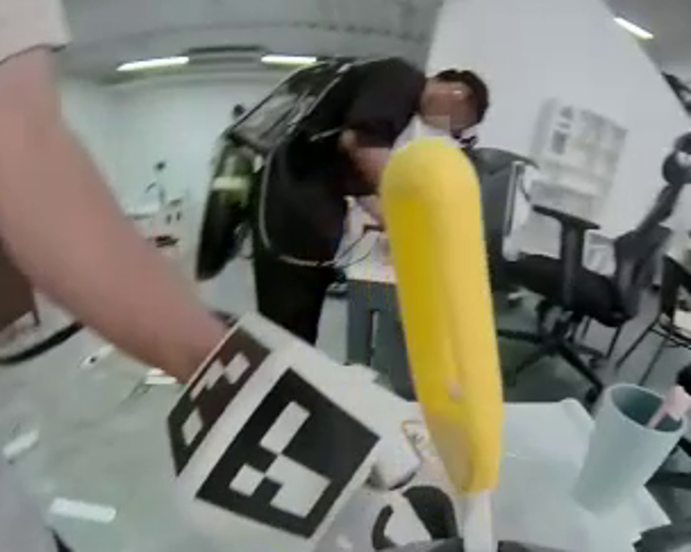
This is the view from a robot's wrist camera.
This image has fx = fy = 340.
Question: Distance from camera to the point at <180, 450>: does it exceed 20 centimeters? Return a boolean.
Answer: False

Question: Distance from camera to the point at <207, 428>: does it exceed 6 centimeters? Return a boolean.
Answer: True

Question: Distance from camera to the point at <332, 539>: does it exceed 8.8 centimeters? Return a boolean.
Answer: True

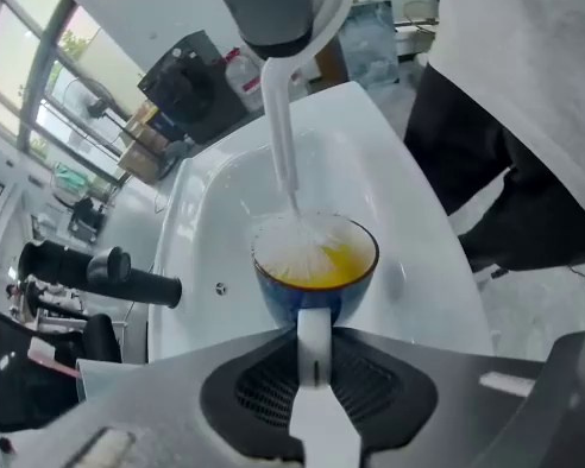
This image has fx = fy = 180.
Question: Distance from camera to the point at <169, 165>: does it exceed 280 centimeters? Return a boolean.
Answer: False

Question: Distance from camera to the point at <314, 297>: does it exceed 4.7 centimeters? Return a boolean.
Answer: True

Question: Distance from camera to the point at <245, 265>: does it exceed 40 centimeters? Return a boolean.
Answer: False

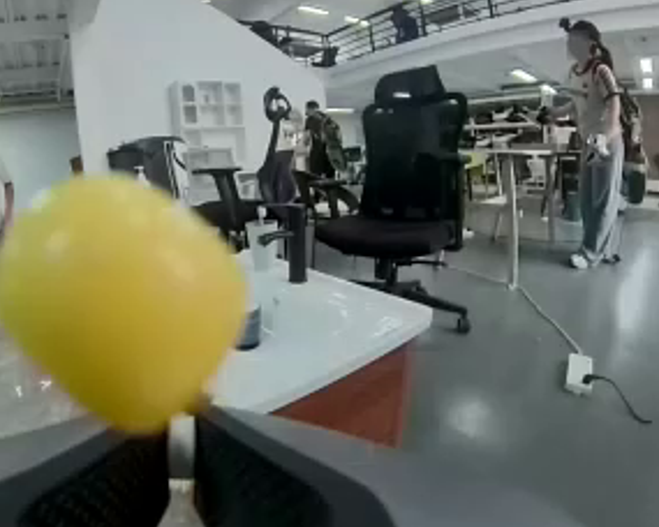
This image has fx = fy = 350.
Question: Distance from camera to the point at <230, 206>: does it exceed 80 centimeters? Return a boolean.
Answer: True

Question: Distance from camera to the point at <132, 468>: does it exceed 3.5 centimeters? Return a boolean.
Answer: True

Question: Distance from camera to the point at <267, 347>: does it exceed 20 centimeters? Return a boolean.
Answer: True

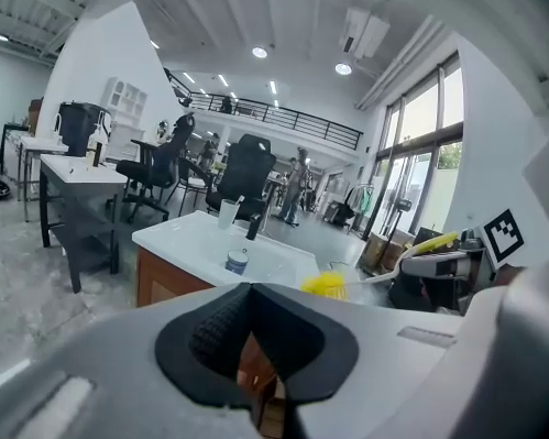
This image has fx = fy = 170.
Question: Distance from camera to the point at <179, 291>: does it exceed 25 centimeters? Return a boolean.
Answer: True

Question: Distance from camera to the point at <330, 139>: does it exceed 300 centimeters? Return a boolean.
Answer: True

Question: Distance from camera to the point at <293, 51>: does it exceed 150 centimeters? Return a boolean.
Answer: True

